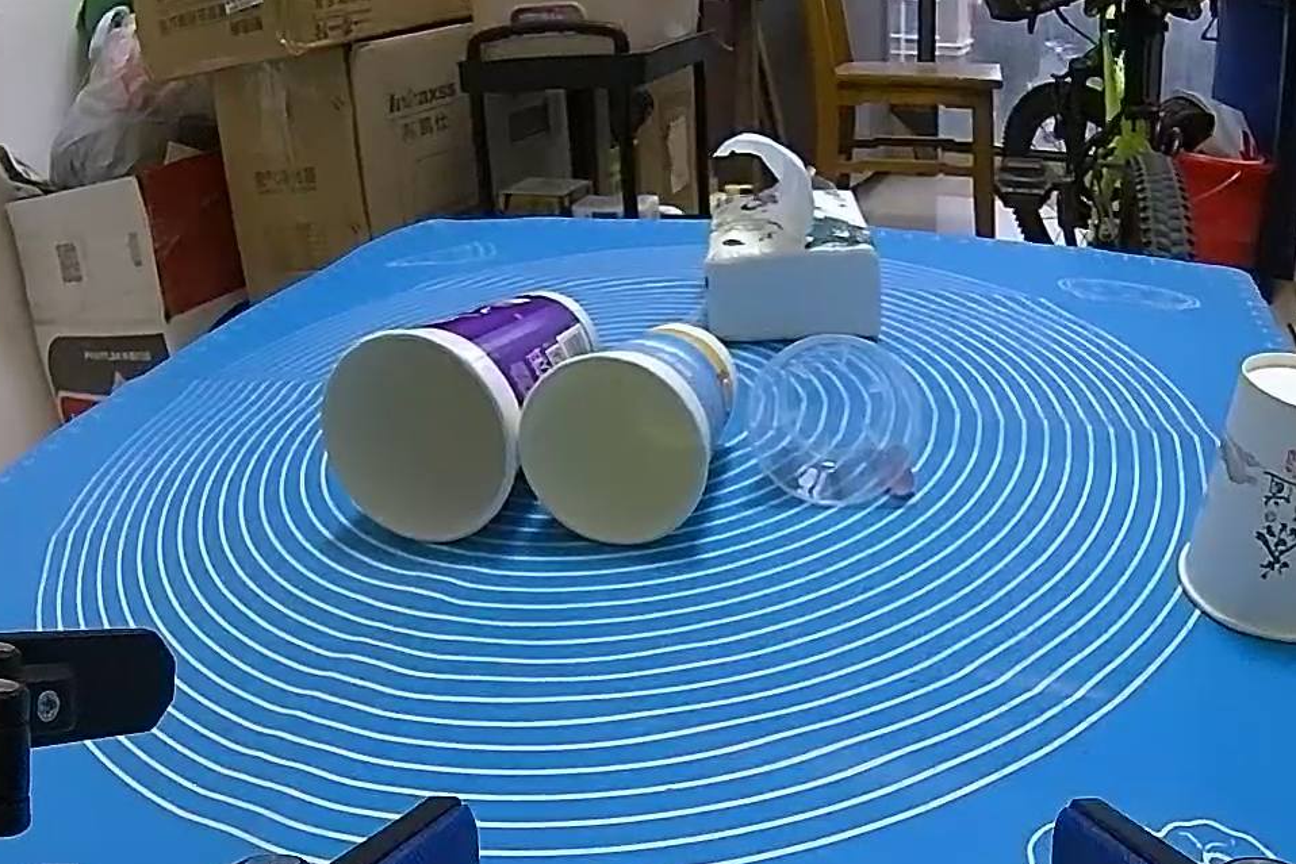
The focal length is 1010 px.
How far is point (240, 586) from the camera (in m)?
0.326
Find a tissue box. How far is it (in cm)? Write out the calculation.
Position in the image: (771, 291)
Opposite edges: (706, 267), (877, 262)
Size in pixels = √((877 - 706)² + (267 - 262)²) = 171 px
Real size ≈ 8.2 cm
Distance = focal length × real size / size in pixels = 1010 × 8.2 / 171 = 48.4 cm
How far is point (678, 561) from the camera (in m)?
0.333
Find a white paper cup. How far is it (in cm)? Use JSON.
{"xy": [1283, 529], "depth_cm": 27.3}
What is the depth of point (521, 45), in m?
0.841
